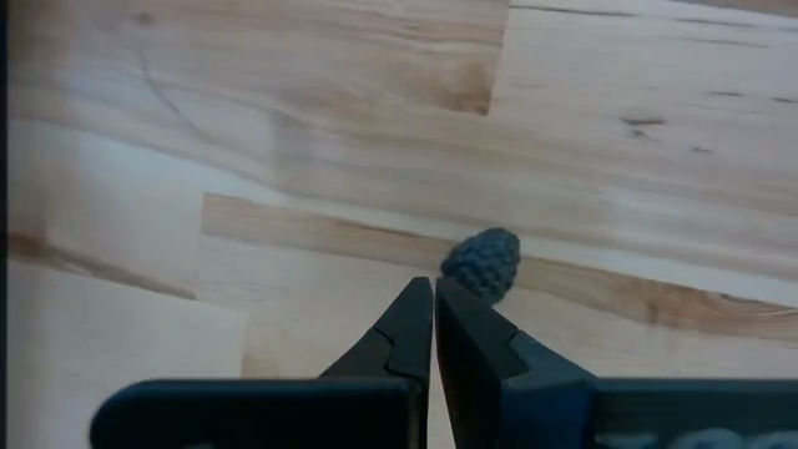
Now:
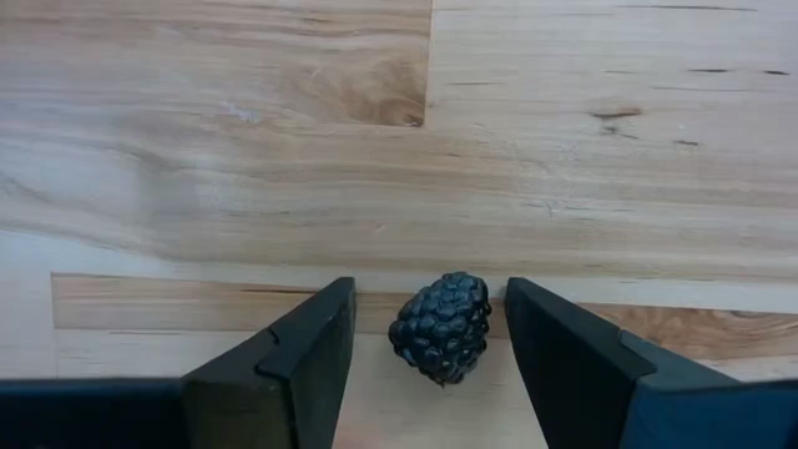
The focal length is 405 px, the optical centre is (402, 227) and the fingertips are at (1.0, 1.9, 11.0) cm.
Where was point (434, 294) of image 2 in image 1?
[478, 243]
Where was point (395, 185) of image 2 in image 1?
[460, 157]
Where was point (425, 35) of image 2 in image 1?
[498, 46]
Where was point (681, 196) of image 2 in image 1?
[690, 193]
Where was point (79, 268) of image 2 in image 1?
[224, 192]
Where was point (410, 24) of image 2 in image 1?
[487, 36]
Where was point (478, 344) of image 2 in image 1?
[507, 281]
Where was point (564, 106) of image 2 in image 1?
[601, 111]
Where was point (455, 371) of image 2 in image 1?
[487, 295]
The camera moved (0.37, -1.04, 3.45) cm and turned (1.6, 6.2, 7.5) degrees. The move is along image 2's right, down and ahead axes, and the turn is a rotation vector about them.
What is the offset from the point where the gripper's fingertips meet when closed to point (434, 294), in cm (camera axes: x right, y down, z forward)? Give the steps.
Same point in image 1: (478, 243)
Lens distortion: small
Corrected for the turn = (478, 243) rotated by (-1.6, -6.2, -7.5) degrees = (436, 247)
Parallax in y = 247 - 294 = -47 px
Pixels from centre = 247 - 227 = 20 px
Depth = (focal length * move down - pixels from centre * move ahead) / parallax = (405 * (-1.04) - 20 * 3.45) / (-47) = (-421.2 - 69) / (-47) = -490.2 / (-47) = 10.4 cm
Right of the camera = (x - centre x) * depth / focal length = (434 - 402) * 10.4 / 405 = 0.8 cm
Down from the camera = (y - centre y) * depth / focal length = (294 - 227) * 10.4 / 405 = 1.7 cm
Offset = (right, down, depth) - fingertips = (0.8, 1.7, 10.4) - (1.0, 1.9, 11.0) = (-0.2, -0.2, -0.6) cm
If I closed now, would that point be between the fingertips? yes
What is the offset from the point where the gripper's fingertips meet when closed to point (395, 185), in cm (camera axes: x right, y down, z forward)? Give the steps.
Same point in image 1: (460, 157)
Lens distortion: small
Corrected for the turn = (460, 157) rotated by (-1.6, -6.2, -7.5) degrees = (407, 165)
Parallax in y = 165 - 185 = -20 px
Pixels from centre = 165 - 227 = -62 px
Depth = (focal length * move down - pixels from centre * move ahead) / parallax = (405 * (-1.04) - (-62) * 3.45) / (-20) = (-421.2 - (-213.9)) / (-20) = -207.3 / (-20) = 10.4 cm
Right of the camera = (x - centre x) * depth / focal length = (395 - 402) * 10.4 / 405 = -0.2 cm
Down from the camera = (y - centre y) * depth / focal length = (185 - 227) * 10.4 / 405 = -1.1 cm
Offset = (right, down, depth) - fingertips = (-0.2, -1.1, 10.4) - (1.0, 1.9, 11.0) = (-1.2, -3.0, -0.6) cm
If I closed now, would that point be between the fingertips? no
